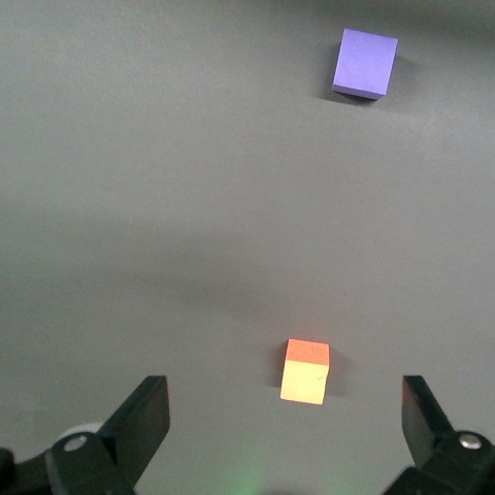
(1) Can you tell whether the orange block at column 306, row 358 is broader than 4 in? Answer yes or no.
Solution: no
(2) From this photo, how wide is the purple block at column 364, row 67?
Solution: In reality, the purple block at column 364, row 67 is 2.4 in wide.
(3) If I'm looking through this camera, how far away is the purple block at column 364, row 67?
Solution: Looking through the camera, the purple block at column 364, row 67 is about 17.6 in away.
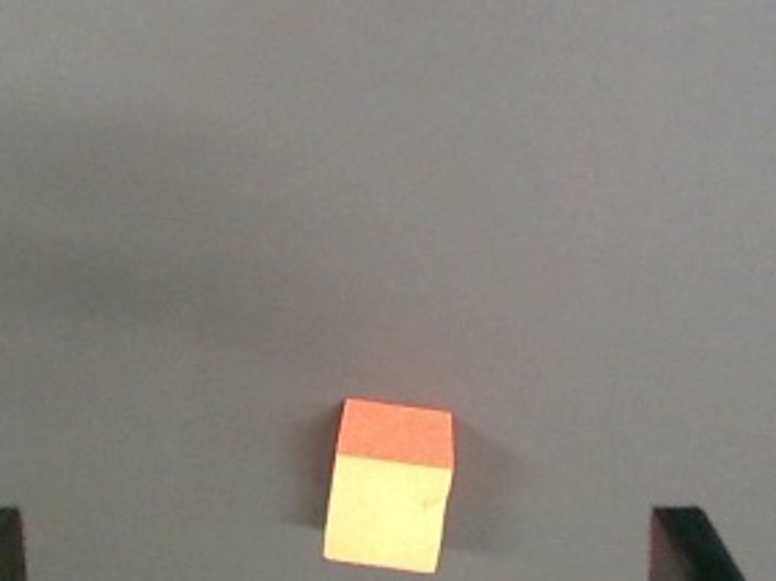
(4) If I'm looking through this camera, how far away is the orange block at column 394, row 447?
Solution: Looking through the camera, the orange block at column 394, row 447 is about 21.9 in away.
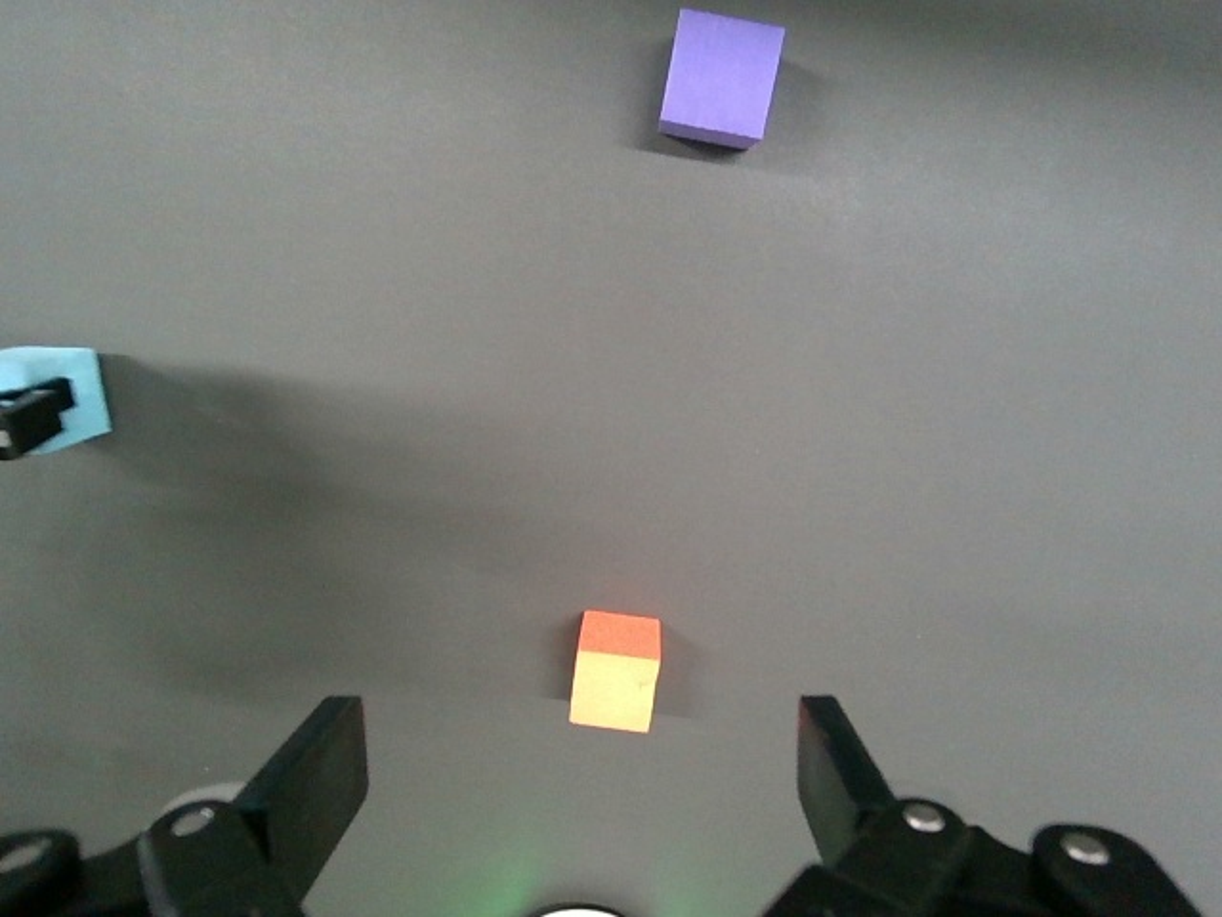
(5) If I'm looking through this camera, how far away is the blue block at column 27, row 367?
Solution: Looking through the camera, the blue block at column 27, row 367 is about 19.1 in away.
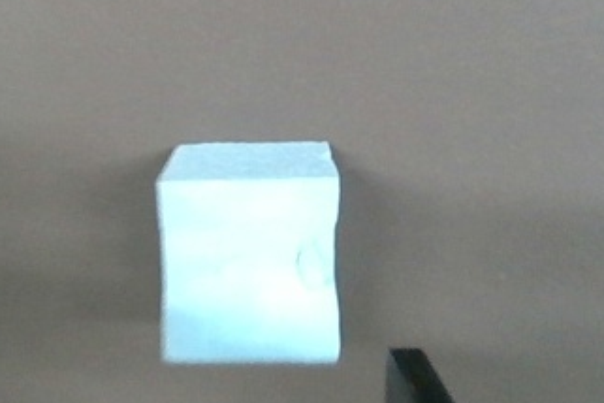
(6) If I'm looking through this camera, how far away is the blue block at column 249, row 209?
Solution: Looking through the camera, the blue block at column 249, row 209 is about 9.2 in away.
